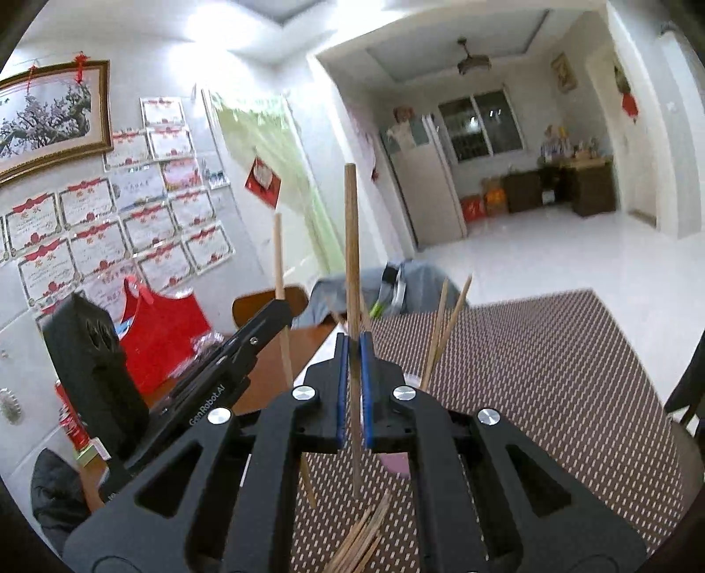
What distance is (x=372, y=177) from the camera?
8.252 feet

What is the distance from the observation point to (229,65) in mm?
1453

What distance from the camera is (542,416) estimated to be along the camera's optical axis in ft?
0.839

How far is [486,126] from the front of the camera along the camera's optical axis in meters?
3.604

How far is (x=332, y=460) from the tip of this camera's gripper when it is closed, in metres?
0.301

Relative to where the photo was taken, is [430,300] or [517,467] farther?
[430,300]

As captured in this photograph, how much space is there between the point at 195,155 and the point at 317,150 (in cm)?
121.2

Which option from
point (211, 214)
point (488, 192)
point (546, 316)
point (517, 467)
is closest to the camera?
point (517, 467)

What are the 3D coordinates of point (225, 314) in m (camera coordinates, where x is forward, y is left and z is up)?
(1.275, 0.639, -0.212)

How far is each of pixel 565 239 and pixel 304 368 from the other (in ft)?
9.455

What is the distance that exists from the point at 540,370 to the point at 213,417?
438 millimetres

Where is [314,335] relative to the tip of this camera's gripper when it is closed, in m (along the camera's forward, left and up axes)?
(0.600, 0.103, -0.134)

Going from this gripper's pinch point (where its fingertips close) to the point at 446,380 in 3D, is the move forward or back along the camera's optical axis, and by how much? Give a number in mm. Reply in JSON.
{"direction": "forward", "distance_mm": 276}

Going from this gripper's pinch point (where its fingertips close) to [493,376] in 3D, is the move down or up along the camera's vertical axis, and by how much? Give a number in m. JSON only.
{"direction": "down", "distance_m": 0.126}

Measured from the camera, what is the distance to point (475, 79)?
329.4 centimetres

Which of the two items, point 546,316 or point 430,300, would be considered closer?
point 546,316

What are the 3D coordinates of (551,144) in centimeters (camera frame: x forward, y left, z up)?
(311.0, -318.5, 204.4)

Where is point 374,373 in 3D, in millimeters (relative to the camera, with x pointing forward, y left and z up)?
(92, -8, -36)

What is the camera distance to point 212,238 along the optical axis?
1.274 metres

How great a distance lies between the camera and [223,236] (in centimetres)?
134.3

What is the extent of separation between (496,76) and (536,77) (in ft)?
2.369

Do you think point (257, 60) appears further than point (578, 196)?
No

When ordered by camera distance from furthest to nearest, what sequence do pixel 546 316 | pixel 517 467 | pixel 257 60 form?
pixel 257 60, pixel 546 316, pixel 517 467

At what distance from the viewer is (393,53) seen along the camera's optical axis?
2.567m

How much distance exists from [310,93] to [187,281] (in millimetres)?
1891

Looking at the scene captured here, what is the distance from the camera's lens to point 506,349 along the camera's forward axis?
40.9 cm

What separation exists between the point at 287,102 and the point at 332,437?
2.624 metres
